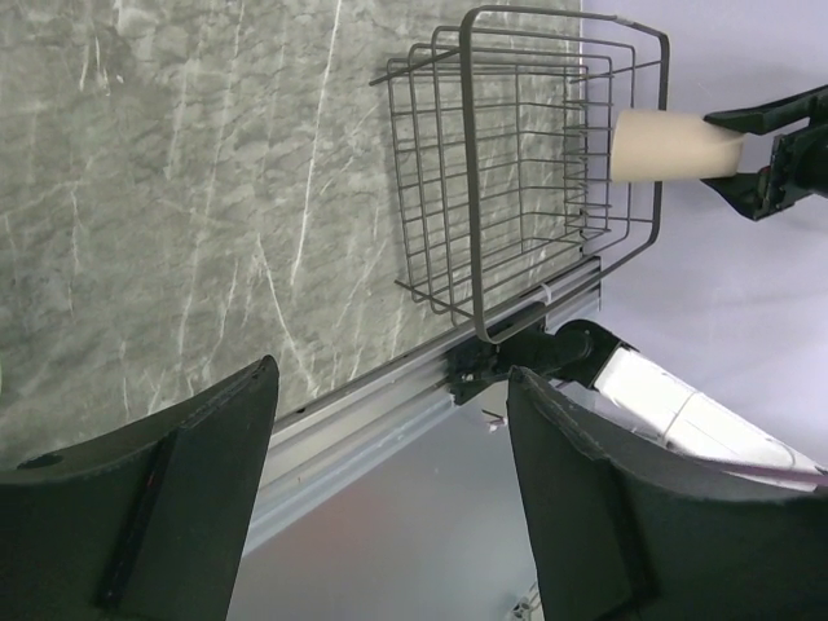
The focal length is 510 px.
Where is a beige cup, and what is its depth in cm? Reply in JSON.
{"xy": [660, 145], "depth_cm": 54.3}
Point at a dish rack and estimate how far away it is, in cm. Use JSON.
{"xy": [505, 104], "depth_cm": 56.6}
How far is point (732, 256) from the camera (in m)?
0.689
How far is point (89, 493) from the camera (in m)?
0.064
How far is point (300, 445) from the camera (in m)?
0.434
